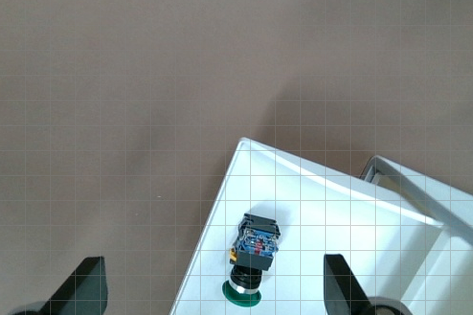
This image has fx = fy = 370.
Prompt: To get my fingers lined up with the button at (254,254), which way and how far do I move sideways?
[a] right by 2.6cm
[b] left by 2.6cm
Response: a

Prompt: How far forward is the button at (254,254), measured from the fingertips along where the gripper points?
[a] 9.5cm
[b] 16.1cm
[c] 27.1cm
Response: b

